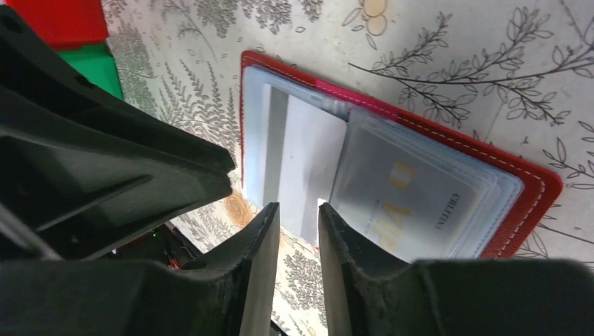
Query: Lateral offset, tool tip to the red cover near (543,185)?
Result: Estimate: 7.7 cm right.
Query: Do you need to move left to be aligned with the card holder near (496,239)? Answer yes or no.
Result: No.
